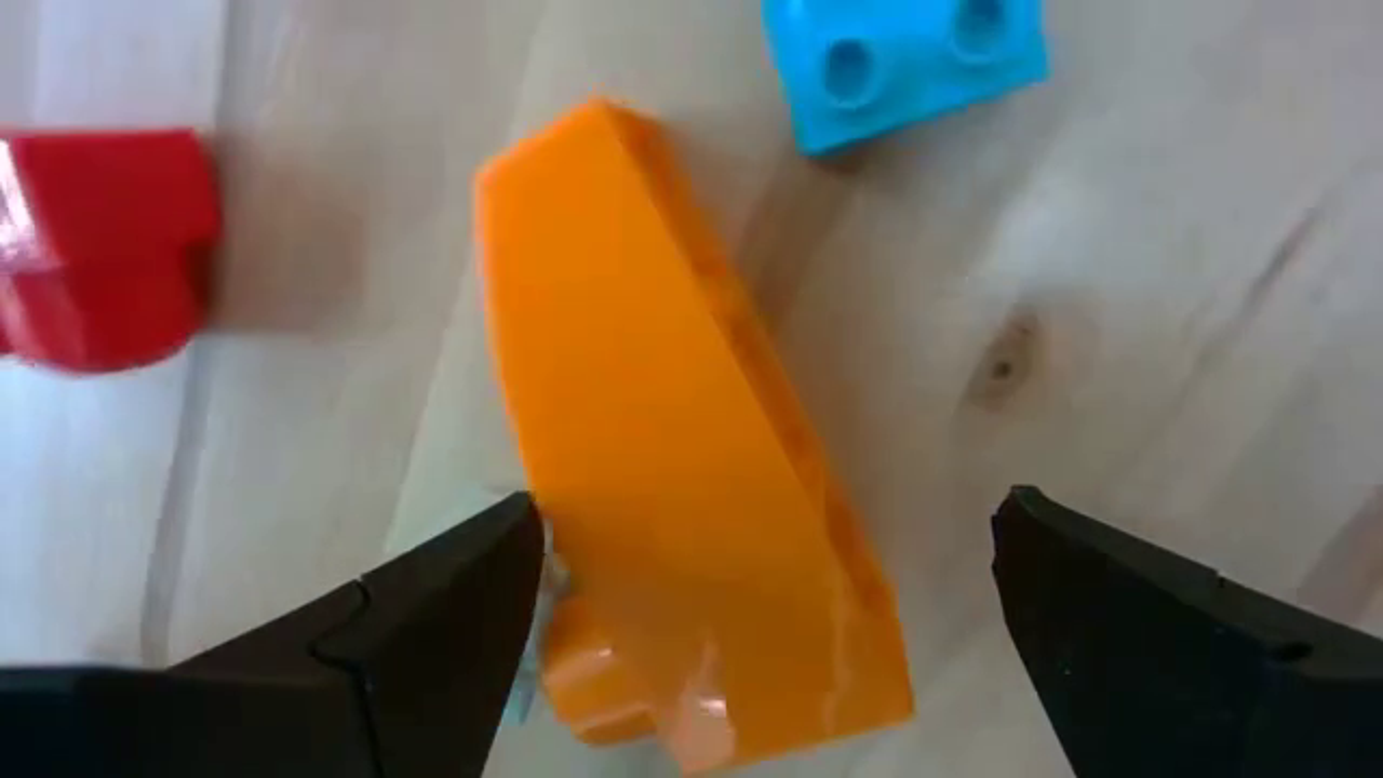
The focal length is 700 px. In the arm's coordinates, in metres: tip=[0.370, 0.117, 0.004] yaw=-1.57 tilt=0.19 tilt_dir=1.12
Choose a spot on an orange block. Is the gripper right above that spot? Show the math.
Orange block: pixel (681, 539)
Spot straight below the gripper: (762, 517)
Error right in the image ≈ -0.009 m
Error up in the image ≈ 0.003 m
Image right, in the arm's axes = (cos(yaw), sin(yaw)) = (cos(-1.57), sin(-1.57)) = (0.001, -1.000)
Image up, in the arm's axes = (-sin(yaw), cos(yaw)) = (1.000, 0.001)
Move = error right · image right + error up · image up = -0.009 · (0.001, -1.000) + 0.003 · (1.000, 0.001) = (0.003, 0.009) m
New position = tip + move = (0.370, 0.117) + (0.003, 0.009) = (0.373, 0.126) m
Distance to move = √(0.003² + 0.009²) = 0.009 m
Lined up (within 0.02 m)? 0.009 < 0.02, so yes
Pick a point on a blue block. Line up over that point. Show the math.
Blue block: pixel (908, 63)
Spot straight below the gripper: (762, 517)
Error right in the image ≈ 0.017 m
Error up in the image ≈ 0.064 m
Image right, in the arm's axes = (cos(yaw), sin(yaw)) = (cos(-1.57), sin(-1.57)) = (0.001, -1.000)
Image up, in the arm's axes = (-sin(yaw), cos(yaw)) = (1.000, 0.001)
Move = error right · image right + error up · image up = 0.017 · (0.001, -1.000) + 0.064 · (1.000, 0.001) = (0.064, -0.017) m
New position = tip + move = (0.370, 0.117) + (0.064, -0.017) = (0.434, 0.100) m
Distance to move = √(0.064² + (-0.017)²) = 0.066 m
Lined up before the move (within 0.02 m)? 0.066 ≥ 0.02, so no
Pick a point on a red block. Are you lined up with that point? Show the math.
Red block: pixel (98, 238)
Spot straight below the gripper: (762, 517)
Error right in the image ≈ -0.101 m
Error up in the image ≈ 0.042 m
Image right, in the arm's axes = (cos(yaw), sin(yaw)) = (cos(-1.57), sin(-1.57)) = (0.001, -1.000)
Image up, in the arm's axes = (-sin(yaw), cos(yaw)) = (1.000, 0.001)
Move = error right · image right + error up · image up = -0.101 · (0.001, -1.000) + 0.042 · (1.000, 0.001) = (0.042, 0.101) m
New position = tip + move = (0.370, 0.117) + (0.042, 0.101) = (0.412, 0.218) m
Distance to move = √(0.042² + 0.101²) = 0.109 m
Lined up (within 0.02 m)? 0.109 ≥ 0.02, so no
